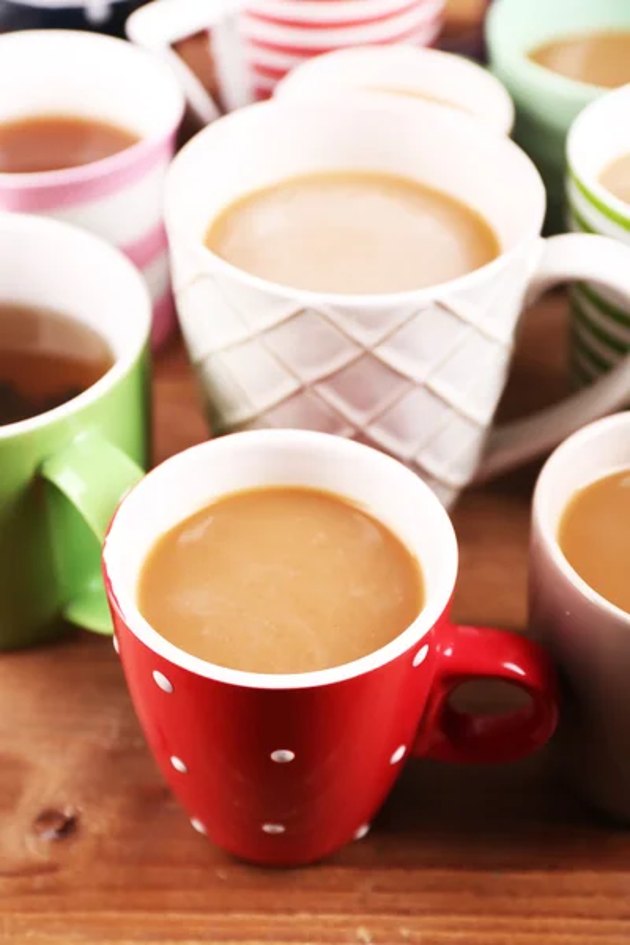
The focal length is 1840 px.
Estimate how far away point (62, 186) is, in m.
0.563
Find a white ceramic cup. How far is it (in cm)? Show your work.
Pixel: (403, 81)
Endpoints: (296, 68), (511, 100)
Apparent size = √((511 − 296)² + (100 − 68)²) = 217 px
Real size ≈ 7.6 cm
Distance from the camera = focal length × real size ÷ apparent size = 1840 × 7.6 ÷ 217 = 64.4 cm
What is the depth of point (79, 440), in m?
0.501
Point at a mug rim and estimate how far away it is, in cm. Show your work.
Pixel: (353, 298)
Endpoints: (164, 210), (545, 203)
Apparent size = √((545 − 164)² + (210 − 203)²) = 381 px
Real size ≈ 10.2 cm
Distance from the camera = focal length × real size ÷ apparent size = 1840 × 10.2 ÷ 381 = 49.3 cm
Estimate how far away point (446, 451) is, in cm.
53.3
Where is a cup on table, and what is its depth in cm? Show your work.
Pixel: (323, 717)
Endpoints: (166, 462), (392, 783)
Apparent size = √((392 − 166)² + (783 − 462)²) = 393 px
Real size ≈ 10.1 cm
Distance from the camera = focal length × real size ÷ apparent size = 1840 × 10.1 ÷ 393 = 47.3 cm
